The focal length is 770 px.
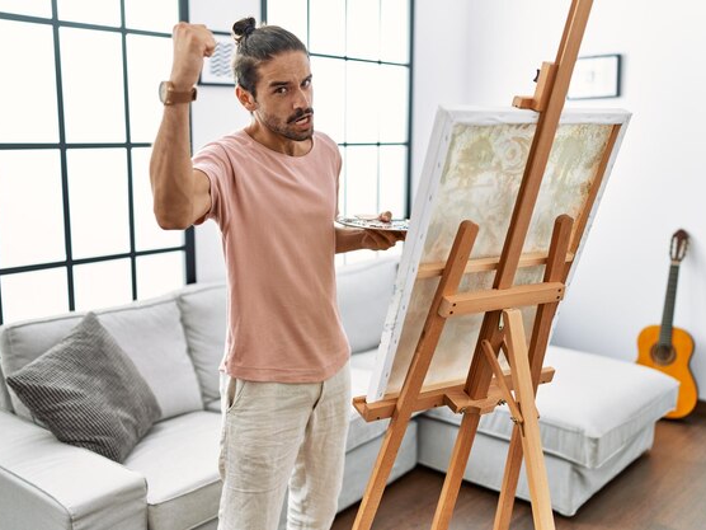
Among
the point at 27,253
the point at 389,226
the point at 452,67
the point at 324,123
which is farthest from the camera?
the point at 452,67

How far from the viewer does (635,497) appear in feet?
9.82

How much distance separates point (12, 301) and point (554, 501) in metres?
2.08

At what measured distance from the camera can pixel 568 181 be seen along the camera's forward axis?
1703 millimetres

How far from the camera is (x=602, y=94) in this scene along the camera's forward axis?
4.08 meters

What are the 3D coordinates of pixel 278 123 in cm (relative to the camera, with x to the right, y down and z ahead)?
(-15, -28, 153)

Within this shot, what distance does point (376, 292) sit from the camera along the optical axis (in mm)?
3645

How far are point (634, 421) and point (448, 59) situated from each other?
244 centimetres

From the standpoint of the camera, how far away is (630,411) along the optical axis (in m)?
2.95

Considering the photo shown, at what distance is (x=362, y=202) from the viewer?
13.5 ft

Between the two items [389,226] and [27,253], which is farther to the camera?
[27,253]

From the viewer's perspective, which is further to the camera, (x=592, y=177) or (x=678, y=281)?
(x=678, y=281)

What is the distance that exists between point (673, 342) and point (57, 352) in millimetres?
2904

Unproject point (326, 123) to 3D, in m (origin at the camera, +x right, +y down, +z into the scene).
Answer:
(-0.13, -0.70, 3.82)

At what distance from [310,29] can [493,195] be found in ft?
7.81

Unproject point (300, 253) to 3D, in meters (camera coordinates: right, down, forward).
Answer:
(-0.11, -0.02, 1.57)

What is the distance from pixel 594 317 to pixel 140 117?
2.63 metres

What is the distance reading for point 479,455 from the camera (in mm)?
3007

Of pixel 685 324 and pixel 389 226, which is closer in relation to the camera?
pixel 389 226

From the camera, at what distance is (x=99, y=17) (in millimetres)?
2799

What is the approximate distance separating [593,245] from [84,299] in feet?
8.73

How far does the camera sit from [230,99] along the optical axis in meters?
3.26

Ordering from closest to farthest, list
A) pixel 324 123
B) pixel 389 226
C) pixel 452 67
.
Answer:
pixel 389 226 → pixel 324 123 → pixel 452 67
